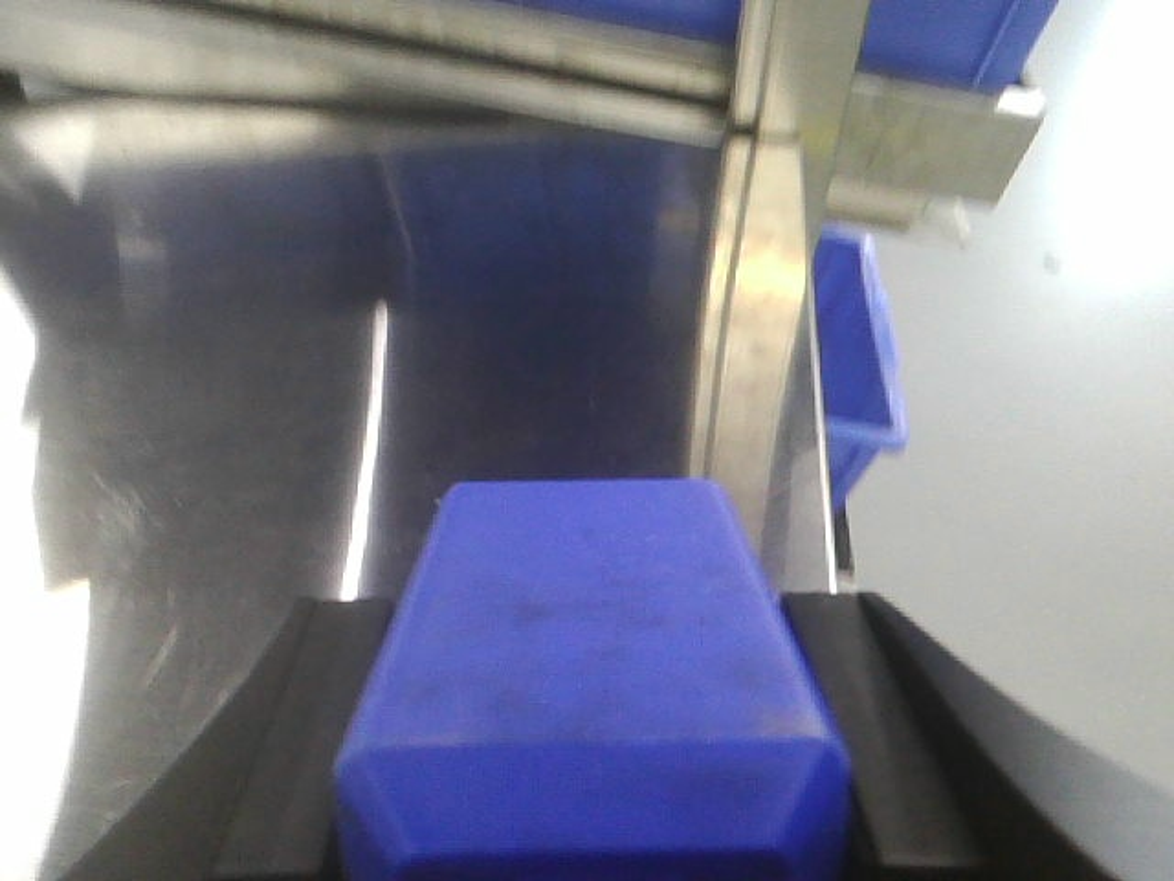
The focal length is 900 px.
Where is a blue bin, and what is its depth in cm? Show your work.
Pixel: (593, 705)
Edges: (369, 680), (811, 680)
Span in the image = 811 - 369 = 442 px
True span: about 3.9 cm
Distance = focal length * true span / span in the image = 900 * 3.9 / 442 = 7.9 cm
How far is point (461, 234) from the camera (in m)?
0.481
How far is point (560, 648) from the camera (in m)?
0.084
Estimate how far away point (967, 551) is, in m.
1.193
